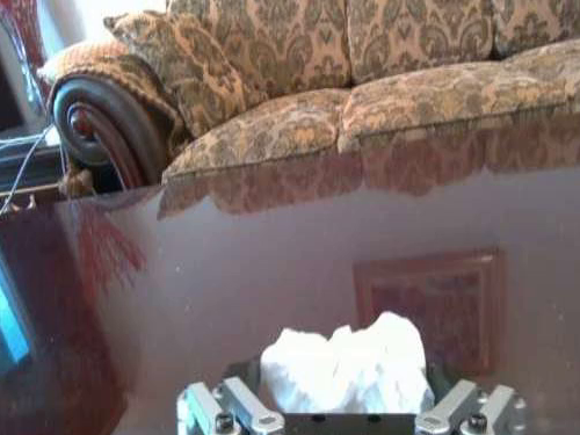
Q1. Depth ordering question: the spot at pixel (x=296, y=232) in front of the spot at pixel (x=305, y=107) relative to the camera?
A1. Yes

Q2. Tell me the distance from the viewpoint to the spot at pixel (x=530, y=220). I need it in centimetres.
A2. 36

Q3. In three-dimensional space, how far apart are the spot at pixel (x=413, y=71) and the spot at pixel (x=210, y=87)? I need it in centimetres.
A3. 79

